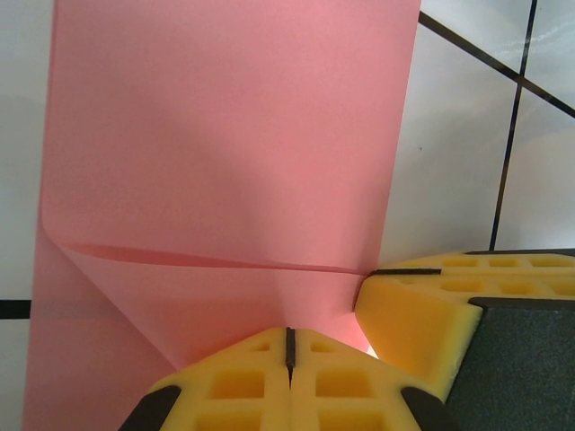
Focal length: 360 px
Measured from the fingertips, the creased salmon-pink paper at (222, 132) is 2.3in away.
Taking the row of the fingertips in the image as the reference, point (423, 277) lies above it.
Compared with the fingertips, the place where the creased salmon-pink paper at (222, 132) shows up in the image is higher.
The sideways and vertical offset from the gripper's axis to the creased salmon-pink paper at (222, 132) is 0.7in left and 2.0in up.
